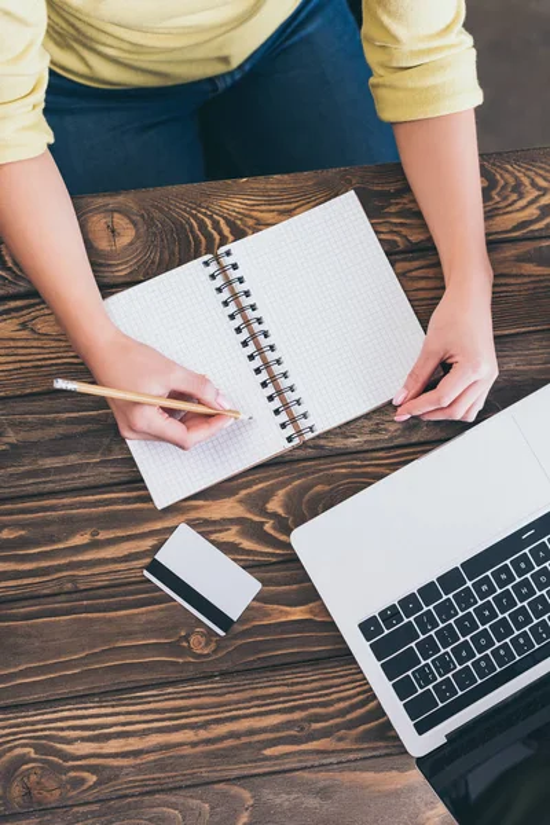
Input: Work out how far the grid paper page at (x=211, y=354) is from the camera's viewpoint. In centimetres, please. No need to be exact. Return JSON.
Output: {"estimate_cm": 102}
